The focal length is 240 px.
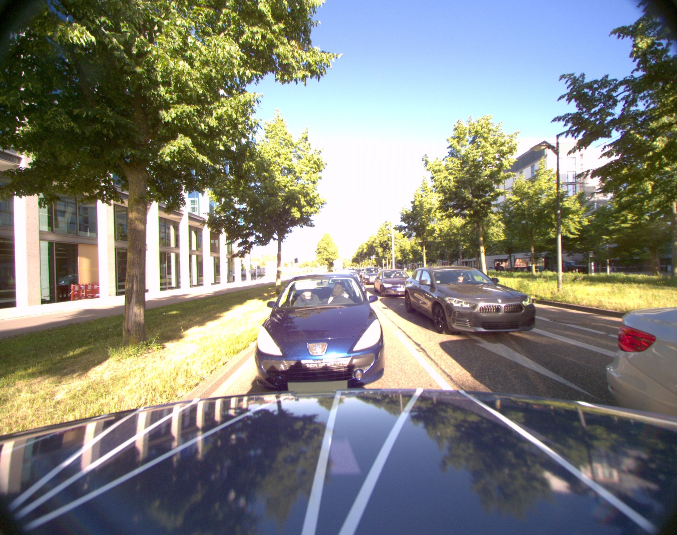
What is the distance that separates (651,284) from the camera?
43.5ft

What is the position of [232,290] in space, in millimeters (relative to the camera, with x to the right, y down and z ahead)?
(-9299, 1795, 20597)

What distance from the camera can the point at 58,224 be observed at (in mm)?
14297

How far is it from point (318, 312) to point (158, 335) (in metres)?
4.97

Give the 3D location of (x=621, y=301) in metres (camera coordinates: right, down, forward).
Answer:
(8.70, 0.96, 7.34)

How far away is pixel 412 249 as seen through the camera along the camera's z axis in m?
63.3

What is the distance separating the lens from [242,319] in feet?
26.0

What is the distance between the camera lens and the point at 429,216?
23.8m

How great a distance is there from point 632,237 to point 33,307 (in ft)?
155

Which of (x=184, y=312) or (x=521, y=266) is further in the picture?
(x=521, y=266)

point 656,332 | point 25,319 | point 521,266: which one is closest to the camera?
point 656,332

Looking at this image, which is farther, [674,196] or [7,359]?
[674,196]

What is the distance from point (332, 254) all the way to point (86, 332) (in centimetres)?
4731

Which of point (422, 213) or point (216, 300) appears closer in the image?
point (216, 300)

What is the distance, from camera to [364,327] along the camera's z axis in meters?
3.20

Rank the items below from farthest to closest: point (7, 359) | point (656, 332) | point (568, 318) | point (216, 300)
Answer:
point (216, 300) → point (568, 318) → point (7, 359) → point (656, 332)

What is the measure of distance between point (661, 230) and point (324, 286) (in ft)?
112

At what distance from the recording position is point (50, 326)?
7817 millimetres

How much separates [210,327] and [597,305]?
11527 millimetres

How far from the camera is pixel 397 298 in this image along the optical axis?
12410 mm

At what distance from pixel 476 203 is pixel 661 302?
8043mm

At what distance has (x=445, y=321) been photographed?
4.96m

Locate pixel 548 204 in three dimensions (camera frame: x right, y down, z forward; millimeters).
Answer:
(19486, -6136, 22161)
